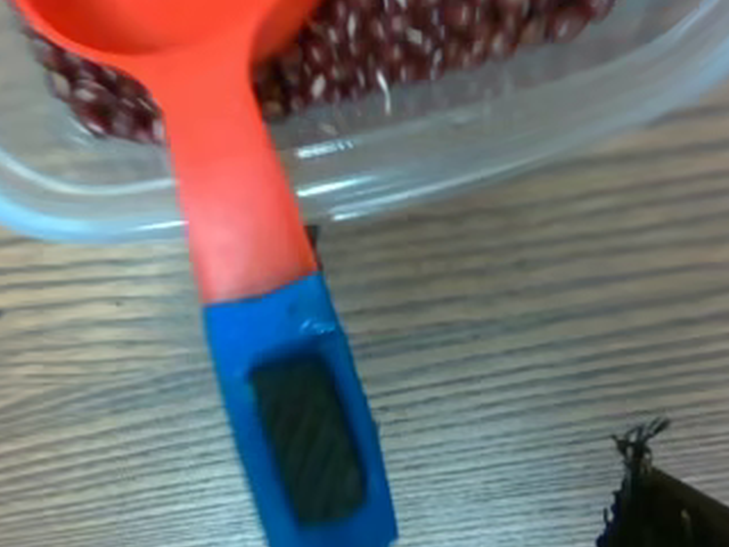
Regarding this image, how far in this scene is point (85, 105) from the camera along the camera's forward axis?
0.156 m

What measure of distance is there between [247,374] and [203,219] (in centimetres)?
2.6

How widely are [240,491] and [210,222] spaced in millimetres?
131

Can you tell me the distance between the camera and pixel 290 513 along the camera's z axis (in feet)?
0.389

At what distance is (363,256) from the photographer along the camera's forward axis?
0.663 feet

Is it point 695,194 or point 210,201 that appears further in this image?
point 695,194

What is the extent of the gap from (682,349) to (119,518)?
0.170 m

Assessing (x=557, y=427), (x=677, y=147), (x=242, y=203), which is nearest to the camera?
(x=242, y=203)

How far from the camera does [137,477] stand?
22.4cm

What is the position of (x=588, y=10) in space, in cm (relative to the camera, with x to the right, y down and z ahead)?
(4.5, -5.4, 15.5)

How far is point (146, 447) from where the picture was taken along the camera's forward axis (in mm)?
221

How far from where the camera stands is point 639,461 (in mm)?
218

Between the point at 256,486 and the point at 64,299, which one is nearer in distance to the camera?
the point at 256,486

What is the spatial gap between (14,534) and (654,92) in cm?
22.4

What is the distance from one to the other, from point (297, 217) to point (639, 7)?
11.4 centimetres

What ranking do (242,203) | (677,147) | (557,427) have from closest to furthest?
(242,203), (677,147), (557,427)

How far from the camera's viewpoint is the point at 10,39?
185mm

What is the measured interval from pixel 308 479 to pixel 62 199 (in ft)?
0.209

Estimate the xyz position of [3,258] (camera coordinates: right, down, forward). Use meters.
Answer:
(-0.105, -0.004, 0.204)

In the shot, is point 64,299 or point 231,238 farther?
point 64,299

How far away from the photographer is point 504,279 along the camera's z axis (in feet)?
0.667

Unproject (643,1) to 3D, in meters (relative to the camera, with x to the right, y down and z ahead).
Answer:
(0.065, -0.065, 0.182)

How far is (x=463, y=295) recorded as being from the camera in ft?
0.672
